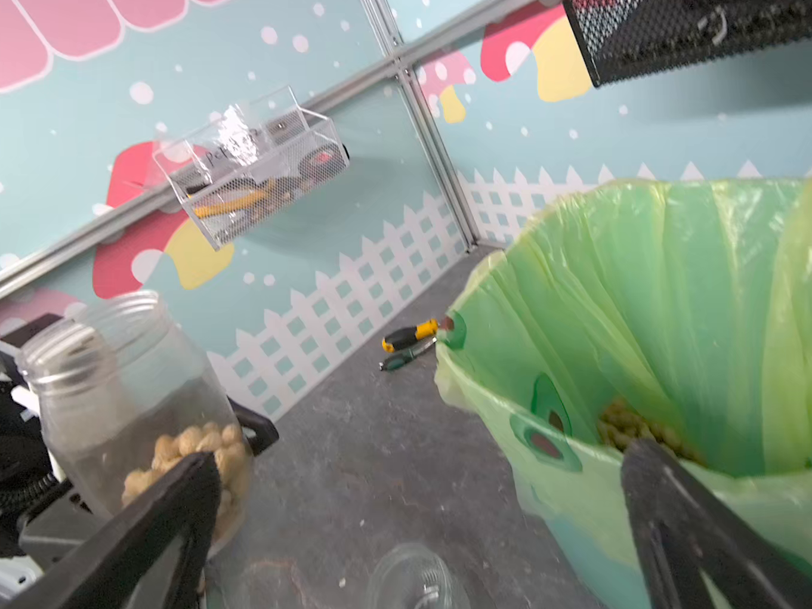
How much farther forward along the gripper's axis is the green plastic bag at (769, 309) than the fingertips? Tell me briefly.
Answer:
5.8 inches in the pointing direction.
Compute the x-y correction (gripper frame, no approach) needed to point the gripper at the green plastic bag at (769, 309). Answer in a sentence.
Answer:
Move the gripper 8.6 inches to the right and 2.0 inches down.
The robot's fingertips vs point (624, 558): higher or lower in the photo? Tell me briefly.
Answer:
In the photo, the robot's fingertips appear higher than point (624, 558).
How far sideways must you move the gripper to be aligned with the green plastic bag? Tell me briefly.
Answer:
8.6 inches to the right, approximately.
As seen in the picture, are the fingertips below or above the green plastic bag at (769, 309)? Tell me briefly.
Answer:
In the picture, the fingertips are below the green plastic bag at (769, 309).
